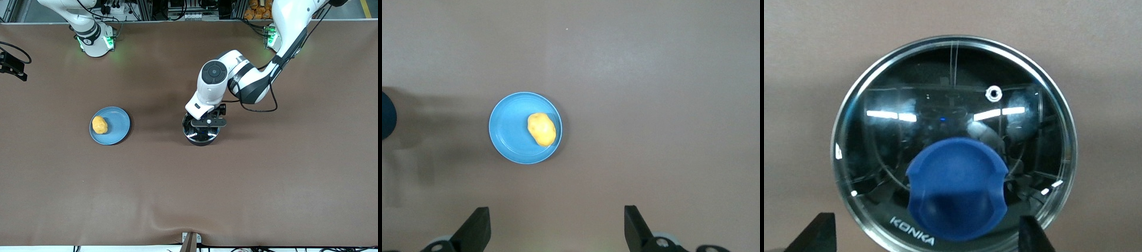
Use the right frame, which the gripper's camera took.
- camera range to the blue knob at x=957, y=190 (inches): 7.1
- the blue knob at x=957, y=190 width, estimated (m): 0.053
